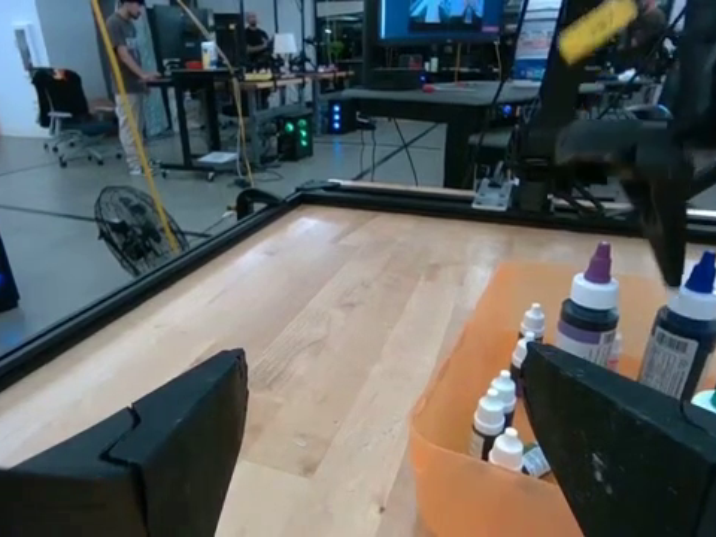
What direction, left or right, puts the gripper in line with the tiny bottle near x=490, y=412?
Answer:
In the photo, the tiny bottle near x=490, y=412 is found to the right of the gripper.
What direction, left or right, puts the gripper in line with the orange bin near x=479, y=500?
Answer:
In the photo, the orange bin near x=479, y=500 is found to the right of the gripper.
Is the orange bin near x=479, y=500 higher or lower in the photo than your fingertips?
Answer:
In the photo, the orange bin near x=479, y=500 appears lower than the fingertips.
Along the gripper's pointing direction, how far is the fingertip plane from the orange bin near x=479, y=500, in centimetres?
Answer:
Projected onto the approach axis, the distance from the fingertips to the orange bin near x=479, y=500 comes to 8.0 cm.
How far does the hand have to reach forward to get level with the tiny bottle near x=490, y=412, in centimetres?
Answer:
The remaining forward travel before the fingers are even with the tiny bottle near x=490, y=412 is 14.2 cm.
